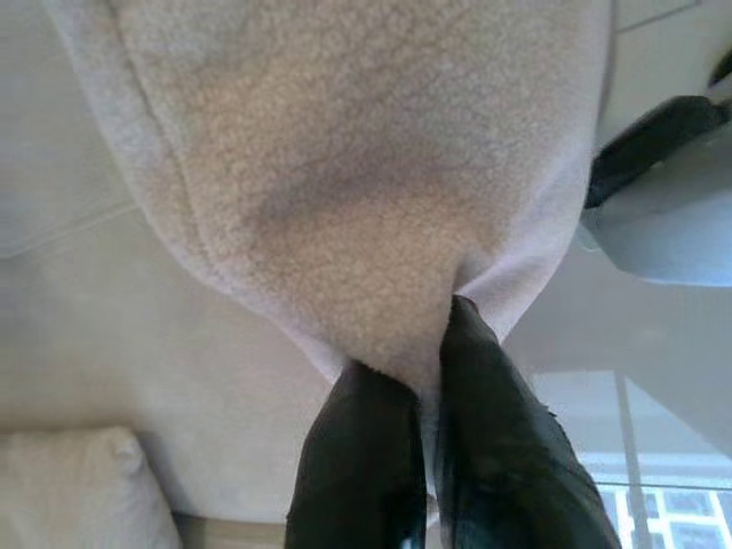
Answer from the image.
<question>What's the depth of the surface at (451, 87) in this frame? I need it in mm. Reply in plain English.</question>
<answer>The surface at (451, 87) appears at a camera distance of 60 mm.</answer>
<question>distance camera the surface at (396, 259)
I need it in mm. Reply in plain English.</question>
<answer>The distance between the lens and the surface at (396, 259) is 60 mm.</answer>
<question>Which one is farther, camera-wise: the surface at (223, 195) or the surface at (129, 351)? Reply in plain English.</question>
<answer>Comparing the surface at (223, 195) with the surface at (129, 351), the object at greater depth is the surface at (129, 351).</answer>
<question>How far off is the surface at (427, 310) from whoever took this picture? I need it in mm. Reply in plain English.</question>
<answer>The range from the camera to the surface at (427, 310) is 61 mm.</answer>
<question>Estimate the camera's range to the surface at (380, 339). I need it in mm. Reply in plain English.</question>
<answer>From where the picture was taken, the surface at (380, 339) is about 59 mm away.</answer>
